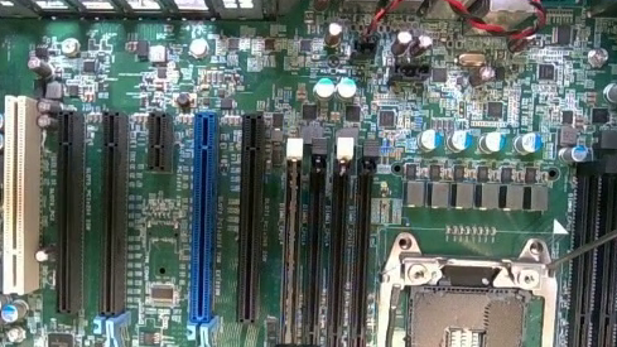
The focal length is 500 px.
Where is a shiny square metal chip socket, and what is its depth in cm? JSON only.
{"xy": [468, 340], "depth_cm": 21.7}
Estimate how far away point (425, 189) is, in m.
0.214
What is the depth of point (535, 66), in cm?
21.2
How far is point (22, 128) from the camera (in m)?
0.211
